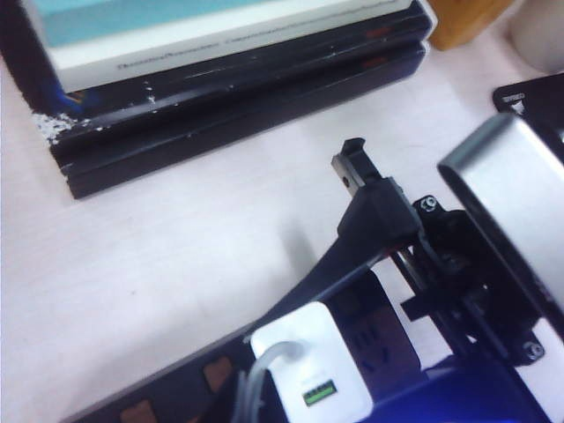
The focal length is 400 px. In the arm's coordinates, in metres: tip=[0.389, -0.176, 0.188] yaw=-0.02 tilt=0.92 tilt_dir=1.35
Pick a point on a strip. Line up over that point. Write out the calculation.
Strip: pixel (379, 339)
Where the gripper would land: (206, 373)
Error right in the picture ≈ 0.100 m
Error up in the picture ≈ 0.021 m
Picture right, in the arm's axes = (cos(yaw), sin(yaw)) = (cos(-0.02), sin(-0.02)) = (1.000, -0.020)
Picture up, in the arm's axes = (-sin(yaw), cos(yaw)) = (0.020, 1.000)
Move = error right × picture right + error up × picture up = 0.100 × (1.000, -0.020) + 0.021 × (0.020, 1.000) = (0.100, 0.019) m
Goal = tip + move = (0.389, -0.176) + (0.100, 0.019) = (0.489, -0.157) m
Distance to move = √(0.100² + 0.019²) = 0.102 m
Lined up before the move (within 0.02 m)? 0.102 ≥ 0.02, so no
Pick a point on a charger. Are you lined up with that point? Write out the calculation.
Charger: pixel (309, 370)
Where the gripper would land: (206, 373)
Error right in the picture ≈ 0.031 m
Error up in the picture ≈ 0.002 m
Picture right, in the arm's axes = (cos(yaw), sin(yaw)) = (cos(-0.02), sin(-0.02)) = (1.000, -0.020)
Picture up, in the arm's axes = (-sin(yaw), cos(yaw)) = (0.020, 1.000)
Move = error right × picture right + error up × picture up = 0.031 × (1.000, -0.020) + 0.002 × (0.020, 1.000) = (0.031, 0.001) m
Goal = tip + move = (0.389, -0.176) + (0.031, 0.001) = (0.420, -0.175) m
Distance to move = √(0.031² + 0.001²) = 0.031 m
Lined up (within 0.02 m)? 0.031 ≥ 0.02, so no
